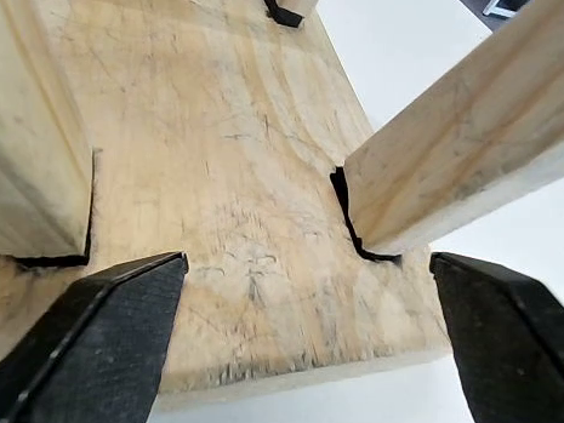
Tell me the distance from the camera to the spot at (467, 299).
Answer: ~7.8 cm
Tell me the distance from the camera to the spot at (195, 7).
Answer: ~18.6 cm
Tell me the distance from the camera to the spot at (431, 332).
Answer: ~11.2 cm
Tell me the distance from the camera to the spot at (91, 154).
Answer: ~11.1 cm
Tell me the distance from the camera to the spot at (342, 325).
Answer: ~10.5 cm
Tell me the distance from the camera to the spot at (92, 181).
Answer: ~11.0 cm
Say whether the spot at (72, 318) is located less than 3 cm from the camera that shot this. Write 1 for yes and 0 for no.
Answer: 0
